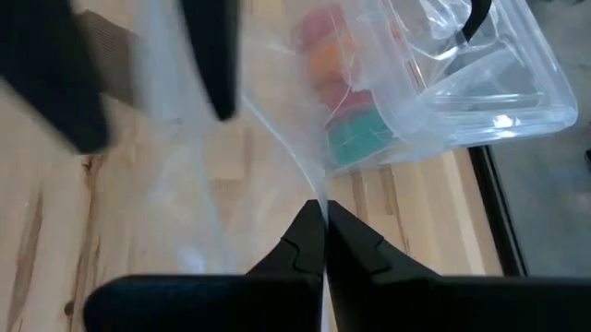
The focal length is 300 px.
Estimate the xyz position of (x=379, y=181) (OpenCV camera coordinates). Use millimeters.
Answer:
(95, 19, 333)

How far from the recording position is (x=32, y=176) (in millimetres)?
219

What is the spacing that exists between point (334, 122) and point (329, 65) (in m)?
0.059

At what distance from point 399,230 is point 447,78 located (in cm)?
18.3

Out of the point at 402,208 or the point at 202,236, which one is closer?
the point at 202,236

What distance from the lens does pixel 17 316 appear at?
191 millimetres

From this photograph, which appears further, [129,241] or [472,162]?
[472,162]

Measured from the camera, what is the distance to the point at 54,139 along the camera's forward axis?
0.232 m

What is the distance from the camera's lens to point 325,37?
30.2 centimetres

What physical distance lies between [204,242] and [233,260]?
0.028 meters

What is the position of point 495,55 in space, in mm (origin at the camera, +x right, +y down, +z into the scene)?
(154, -83, 225)

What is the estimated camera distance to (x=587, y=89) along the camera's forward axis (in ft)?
6.359

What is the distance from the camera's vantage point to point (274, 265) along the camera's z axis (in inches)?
2.38

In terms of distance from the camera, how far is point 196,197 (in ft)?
0.842

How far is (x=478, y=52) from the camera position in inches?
8.69

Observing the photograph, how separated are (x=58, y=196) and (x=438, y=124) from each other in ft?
0.879

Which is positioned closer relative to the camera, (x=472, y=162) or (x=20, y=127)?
(x=20, y=127)

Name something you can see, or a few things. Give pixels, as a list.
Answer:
- clear bag (318,195)
